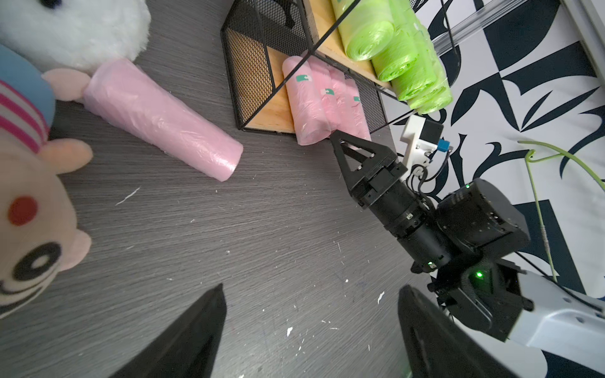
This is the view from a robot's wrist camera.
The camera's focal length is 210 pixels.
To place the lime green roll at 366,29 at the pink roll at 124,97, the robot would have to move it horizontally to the left in the image.
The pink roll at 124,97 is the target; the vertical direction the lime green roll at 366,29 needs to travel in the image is down.
